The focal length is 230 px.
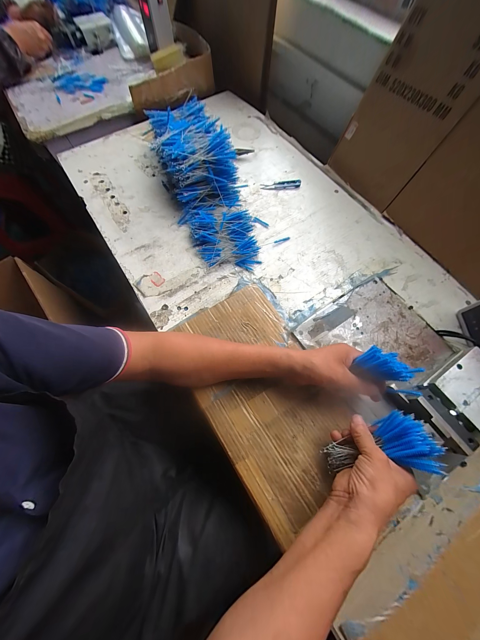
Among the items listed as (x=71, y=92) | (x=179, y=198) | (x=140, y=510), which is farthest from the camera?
(x=71, y=92)

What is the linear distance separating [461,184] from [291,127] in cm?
58.3

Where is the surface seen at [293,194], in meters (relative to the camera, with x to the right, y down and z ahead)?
(0.138, -0.327, 0.585)

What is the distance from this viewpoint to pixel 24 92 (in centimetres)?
71.9

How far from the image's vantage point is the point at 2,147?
2.789ft

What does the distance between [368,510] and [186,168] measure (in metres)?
0.649

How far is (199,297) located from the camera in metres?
0.473

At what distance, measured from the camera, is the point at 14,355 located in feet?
0.716

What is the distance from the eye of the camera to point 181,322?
45.0 centimetres

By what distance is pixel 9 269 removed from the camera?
31.13 inches

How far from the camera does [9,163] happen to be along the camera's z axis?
0.900m

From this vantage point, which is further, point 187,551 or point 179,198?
point 179,198

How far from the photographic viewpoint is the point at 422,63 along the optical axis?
1.522 ft

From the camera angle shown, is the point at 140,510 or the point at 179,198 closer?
the point at 140,510

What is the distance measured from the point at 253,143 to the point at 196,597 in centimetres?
101.0

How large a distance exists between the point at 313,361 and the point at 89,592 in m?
0.334

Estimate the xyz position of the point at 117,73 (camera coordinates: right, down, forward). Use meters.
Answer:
(-0.384, -0.772, 0.705)

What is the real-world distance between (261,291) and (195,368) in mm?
216

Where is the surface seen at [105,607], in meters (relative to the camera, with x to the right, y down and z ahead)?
(-0.137, 0.295, 0.231)

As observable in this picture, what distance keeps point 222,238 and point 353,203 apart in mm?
362

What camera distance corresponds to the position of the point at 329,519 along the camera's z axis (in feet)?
0.869

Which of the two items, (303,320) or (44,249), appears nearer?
(303,320)

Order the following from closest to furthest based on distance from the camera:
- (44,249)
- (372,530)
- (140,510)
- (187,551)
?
(372,530), (140,510), (187,551), (44,249)
